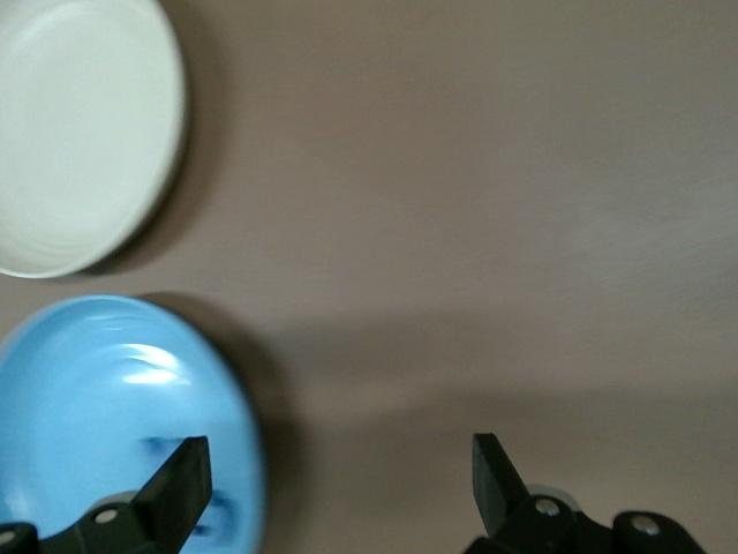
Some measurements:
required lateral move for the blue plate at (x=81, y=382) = left
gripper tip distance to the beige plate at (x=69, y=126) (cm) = 29.1
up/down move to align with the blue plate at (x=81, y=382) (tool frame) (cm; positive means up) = -2.1
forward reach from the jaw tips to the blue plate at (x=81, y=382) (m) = 0.120
